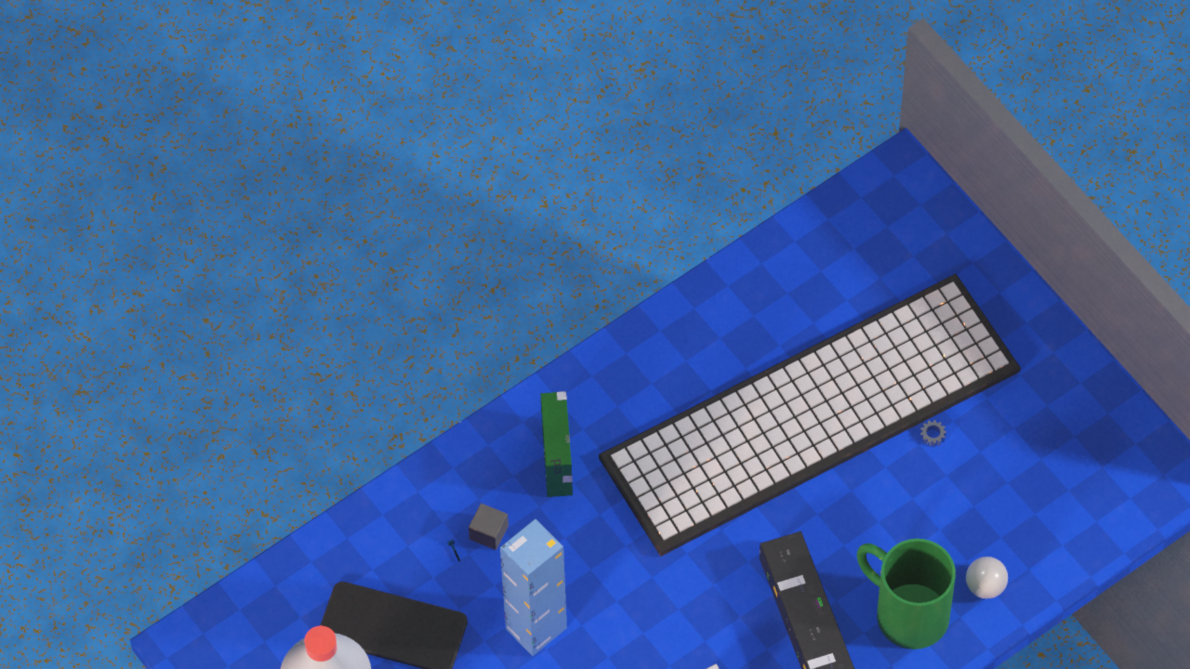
Distance from camera: which is greater, pixel x=390, y=452 or the mug seen at x=912, y=591?
=> Pixel x=390, y=452
How far off is the ball seen at x=986, y=577 from whoever took this picture? No need to be exact.
=> Approx. 468 cm
What's the distance from my viewpoint to the gear seen at x=932, y=439? No need to be exact.
=> Approx. 479 cm
Along the viewing direction, how far away is pixel x=1025, y=651? No need to be exact.
=> Approx. 537 cm
For this photo, is the phone seen at x=396, y=626 or pixel x=1056, y=19 closer to the camera?
=> The phone seen at x=396, y=626
I want to know how far the gear seen at x=932, y=439 is from the mug seen at x=912, y=591. No need to be exact.
=> Approx. 17 cm
So how far is the phone seen at x=396, y=626 from the ball seen at x=986, y=577? No need to be exact.
=> Approx. 60 cm
